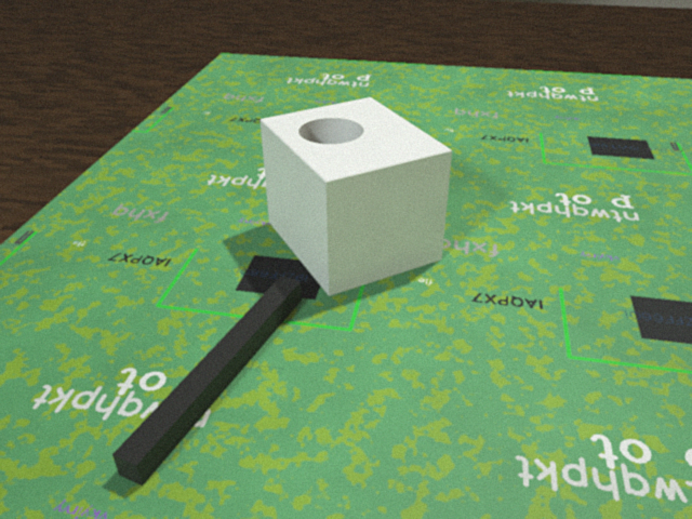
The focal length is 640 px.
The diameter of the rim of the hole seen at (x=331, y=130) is 30 mm.
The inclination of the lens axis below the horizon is 35 deg.
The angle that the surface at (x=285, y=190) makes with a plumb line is 0 deg.
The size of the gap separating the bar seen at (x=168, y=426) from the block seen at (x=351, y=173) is 12 mm.
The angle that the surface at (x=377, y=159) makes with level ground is 0 deg.
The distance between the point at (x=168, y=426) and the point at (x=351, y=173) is 119 mm.
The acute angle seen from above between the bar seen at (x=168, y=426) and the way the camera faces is 26 deg.
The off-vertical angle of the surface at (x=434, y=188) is 0 deg.
